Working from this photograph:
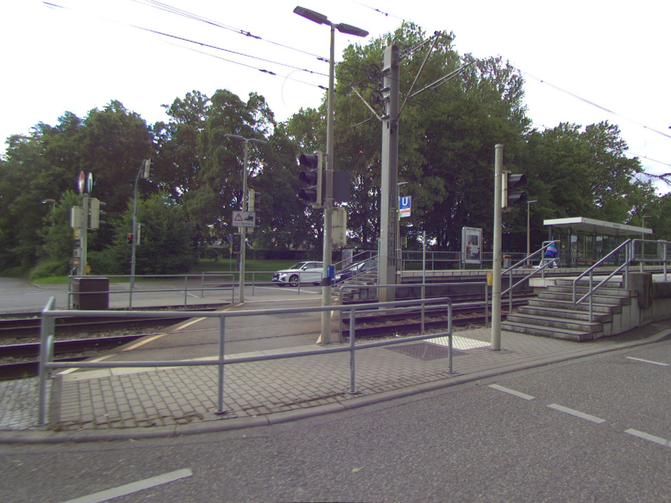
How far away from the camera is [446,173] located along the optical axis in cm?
4121

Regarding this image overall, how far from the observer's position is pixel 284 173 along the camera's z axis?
32621 mm

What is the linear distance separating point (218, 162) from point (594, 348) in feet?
96.3

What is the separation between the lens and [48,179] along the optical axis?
120ft

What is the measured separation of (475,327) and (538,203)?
114ft

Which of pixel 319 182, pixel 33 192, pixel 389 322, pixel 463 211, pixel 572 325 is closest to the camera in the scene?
pixel 319 182

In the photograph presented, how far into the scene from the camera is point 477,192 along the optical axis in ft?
123

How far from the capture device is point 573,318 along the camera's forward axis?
791 cm

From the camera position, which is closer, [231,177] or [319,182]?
[319,182]

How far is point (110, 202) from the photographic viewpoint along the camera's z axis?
127 ft

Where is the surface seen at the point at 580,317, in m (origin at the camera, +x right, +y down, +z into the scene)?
(4.66, 1.21, 7.94)

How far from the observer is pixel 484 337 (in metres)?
7.19

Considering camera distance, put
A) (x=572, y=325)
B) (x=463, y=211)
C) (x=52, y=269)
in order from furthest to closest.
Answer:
(x=463, y=211), (x=52, y=269), (x=572, y=325)

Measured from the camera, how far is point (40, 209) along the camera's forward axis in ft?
119

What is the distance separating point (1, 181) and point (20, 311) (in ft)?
113

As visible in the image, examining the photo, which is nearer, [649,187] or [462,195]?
[462,195]

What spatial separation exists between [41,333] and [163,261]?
71.9 feet

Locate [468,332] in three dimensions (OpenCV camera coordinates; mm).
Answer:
(2502, 1467, 7801)

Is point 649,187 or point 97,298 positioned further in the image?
point 649,187

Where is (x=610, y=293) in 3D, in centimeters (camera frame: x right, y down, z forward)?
(552, 81, 839)

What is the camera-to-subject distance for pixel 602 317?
314 inches

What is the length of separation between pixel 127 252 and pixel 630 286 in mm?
28195

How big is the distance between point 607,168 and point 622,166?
603cm
